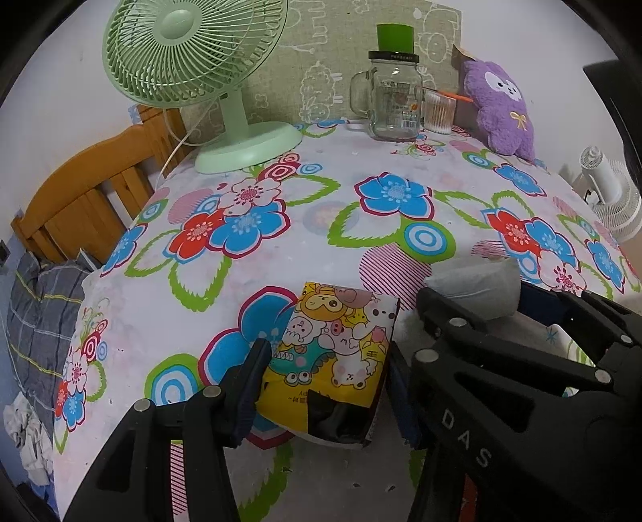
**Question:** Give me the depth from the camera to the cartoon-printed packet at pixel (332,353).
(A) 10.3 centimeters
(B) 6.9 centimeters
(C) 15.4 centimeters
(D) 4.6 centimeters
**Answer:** A

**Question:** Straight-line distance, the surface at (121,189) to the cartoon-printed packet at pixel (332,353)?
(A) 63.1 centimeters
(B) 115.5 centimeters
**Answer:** A

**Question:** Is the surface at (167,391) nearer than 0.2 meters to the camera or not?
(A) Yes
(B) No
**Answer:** A

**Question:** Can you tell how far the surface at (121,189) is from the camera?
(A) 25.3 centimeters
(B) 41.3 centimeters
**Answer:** B

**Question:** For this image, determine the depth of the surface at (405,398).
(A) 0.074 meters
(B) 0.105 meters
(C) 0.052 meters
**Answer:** A

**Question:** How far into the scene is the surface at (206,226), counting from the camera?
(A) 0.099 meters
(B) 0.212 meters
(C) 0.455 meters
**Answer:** B

